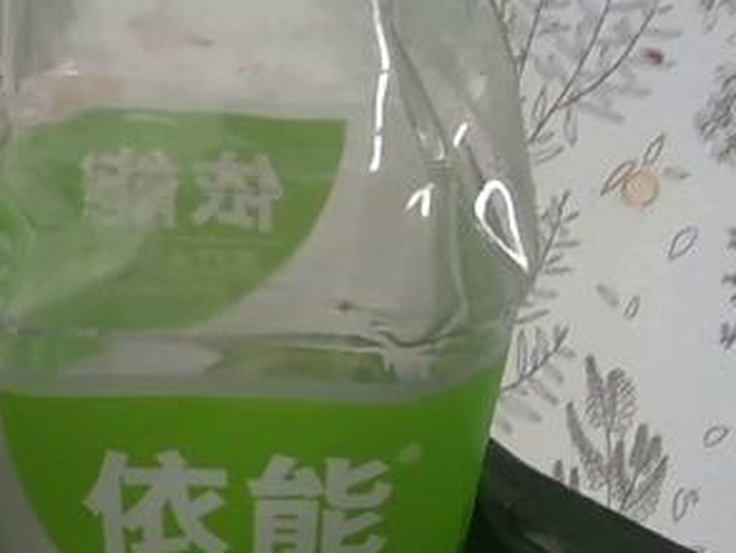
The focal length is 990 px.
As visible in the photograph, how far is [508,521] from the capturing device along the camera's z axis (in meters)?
0.10

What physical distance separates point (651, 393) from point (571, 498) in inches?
4.64

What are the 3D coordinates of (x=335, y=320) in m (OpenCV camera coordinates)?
(-0.003, 0.003, 0.076)

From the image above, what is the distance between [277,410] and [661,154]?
0.17 meters

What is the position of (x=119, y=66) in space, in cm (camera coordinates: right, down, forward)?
(-2.0, -1.7, 7.6)

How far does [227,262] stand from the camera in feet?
0.24

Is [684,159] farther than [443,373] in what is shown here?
Yes

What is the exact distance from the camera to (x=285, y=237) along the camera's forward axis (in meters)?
0.07

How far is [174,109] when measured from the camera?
75 millimetres

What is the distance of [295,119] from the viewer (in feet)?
0.25

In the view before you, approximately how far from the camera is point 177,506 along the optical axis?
0.08 metres

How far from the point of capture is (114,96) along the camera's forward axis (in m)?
0.07

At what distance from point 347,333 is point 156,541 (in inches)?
1.03

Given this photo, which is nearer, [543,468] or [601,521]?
[601,521]

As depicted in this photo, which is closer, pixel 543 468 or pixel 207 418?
pixel 207 418

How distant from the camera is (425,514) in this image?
0.290ft

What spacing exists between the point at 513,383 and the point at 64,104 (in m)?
0.15

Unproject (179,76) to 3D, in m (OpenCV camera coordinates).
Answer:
(-0.015, -0.016, 0.076)

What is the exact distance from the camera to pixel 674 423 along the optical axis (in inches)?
8.35

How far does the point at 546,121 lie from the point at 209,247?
16.0 centimetres
